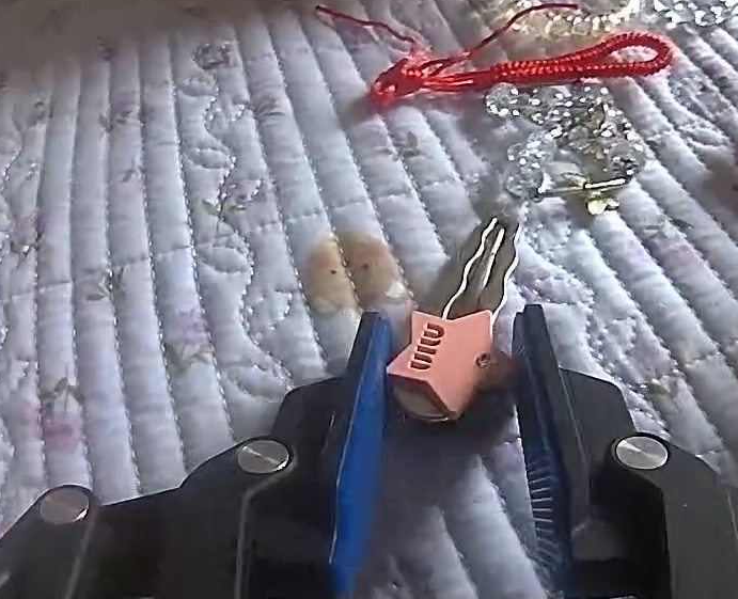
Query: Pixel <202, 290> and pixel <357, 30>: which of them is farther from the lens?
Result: Pixel <357, 30>
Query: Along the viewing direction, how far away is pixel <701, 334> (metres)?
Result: 0.127m
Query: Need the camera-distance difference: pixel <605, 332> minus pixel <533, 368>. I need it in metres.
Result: 0.032m
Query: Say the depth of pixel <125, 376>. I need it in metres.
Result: 0.135m
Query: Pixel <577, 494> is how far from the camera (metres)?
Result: 0.074m
